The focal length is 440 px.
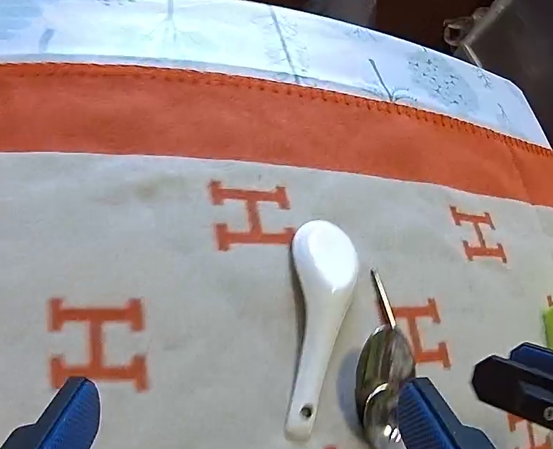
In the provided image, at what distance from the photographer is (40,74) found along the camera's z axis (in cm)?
25.0

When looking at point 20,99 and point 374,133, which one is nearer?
point 20,99

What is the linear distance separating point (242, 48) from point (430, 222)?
0.631 feet

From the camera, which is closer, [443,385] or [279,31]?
[443,385]

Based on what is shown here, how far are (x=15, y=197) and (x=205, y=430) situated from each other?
15.6 cm

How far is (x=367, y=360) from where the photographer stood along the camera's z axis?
204mm

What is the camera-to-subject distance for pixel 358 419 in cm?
20.5

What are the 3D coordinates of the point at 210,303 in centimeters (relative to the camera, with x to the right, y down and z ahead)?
(-3.3, 3.9, 21.5)

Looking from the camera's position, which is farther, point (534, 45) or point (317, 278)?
point (534, 45)

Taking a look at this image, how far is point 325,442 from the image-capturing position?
0.199 m

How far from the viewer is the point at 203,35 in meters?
0.320

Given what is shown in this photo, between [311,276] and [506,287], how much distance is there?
169 mm

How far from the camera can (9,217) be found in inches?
7.84

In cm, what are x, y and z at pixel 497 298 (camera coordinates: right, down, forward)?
(16.0, 4.9, 28.4)

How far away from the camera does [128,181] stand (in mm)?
232

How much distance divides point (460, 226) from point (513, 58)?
2.465 feet

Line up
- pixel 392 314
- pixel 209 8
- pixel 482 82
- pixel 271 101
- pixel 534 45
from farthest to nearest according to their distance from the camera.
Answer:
pixel 534 45 > pixel 482 82 > pixel 209 8 > pixel 271 101 > pixel 392 314

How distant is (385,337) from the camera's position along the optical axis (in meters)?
0.209

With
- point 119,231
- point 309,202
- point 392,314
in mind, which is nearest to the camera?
point 119,231

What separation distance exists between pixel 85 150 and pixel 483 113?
0.373 meters

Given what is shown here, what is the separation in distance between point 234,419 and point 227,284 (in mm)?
69

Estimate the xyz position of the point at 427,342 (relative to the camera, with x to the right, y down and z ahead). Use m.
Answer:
(0.092, 0.069, 0.246)

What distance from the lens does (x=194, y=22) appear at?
325 mm
